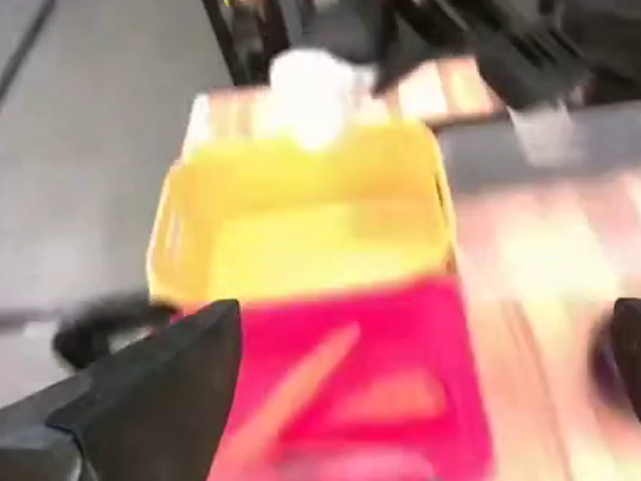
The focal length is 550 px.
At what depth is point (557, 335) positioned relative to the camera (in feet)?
1.18

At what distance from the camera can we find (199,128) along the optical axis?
0.58 metres

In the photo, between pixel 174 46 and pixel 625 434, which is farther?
pixel 174 46

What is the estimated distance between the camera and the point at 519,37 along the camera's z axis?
24.1cm

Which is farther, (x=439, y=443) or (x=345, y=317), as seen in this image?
(x=345, y=317)

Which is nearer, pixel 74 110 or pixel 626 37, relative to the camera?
pixel 626 37

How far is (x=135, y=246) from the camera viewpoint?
5.476 ft

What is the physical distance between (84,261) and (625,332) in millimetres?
1741

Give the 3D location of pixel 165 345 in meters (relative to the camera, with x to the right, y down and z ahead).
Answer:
(-0.024, 0.016, 0.087)

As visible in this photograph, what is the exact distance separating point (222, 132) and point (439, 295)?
33.1 centimetres

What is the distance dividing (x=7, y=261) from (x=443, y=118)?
162.5 centimetres

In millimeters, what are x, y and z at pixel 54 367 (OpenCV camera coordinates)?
(-670, 322, 1460)

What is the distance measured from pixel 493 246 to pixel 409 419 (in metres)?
0.17

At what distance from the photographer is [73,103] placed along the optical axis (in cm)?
223.1

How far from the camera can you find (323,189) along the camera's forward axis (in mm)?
457

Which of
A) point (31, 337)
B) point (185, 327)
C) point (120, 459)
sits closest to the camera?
point (120, 459)

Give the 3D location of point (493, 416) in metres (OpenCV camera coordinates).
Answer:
(0.110, 0.112, 0.338)

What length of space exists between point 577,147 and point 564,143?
0.039ft

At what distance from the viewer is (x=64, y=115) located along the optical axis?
7.181 ft

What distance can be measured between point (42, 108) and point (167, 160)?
734mm

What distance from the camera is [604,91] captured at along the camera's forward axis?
0.40 metres

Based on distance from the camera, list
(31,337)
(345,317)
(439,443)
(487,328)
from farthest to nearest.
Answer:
(31,337), (487,328), (345,317), (439,443)

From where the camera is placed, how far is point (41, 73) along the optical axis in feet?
7.99
